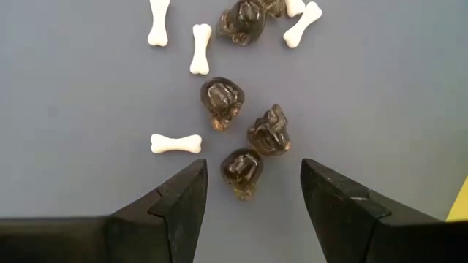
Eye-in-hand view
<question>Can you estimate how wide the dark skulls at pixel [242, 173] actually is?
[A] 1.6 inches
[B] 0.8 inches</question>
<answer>B</answer>
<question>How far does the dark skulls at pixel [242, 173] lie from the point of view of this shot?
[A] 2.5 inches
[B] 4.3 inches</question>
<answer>B</answer>
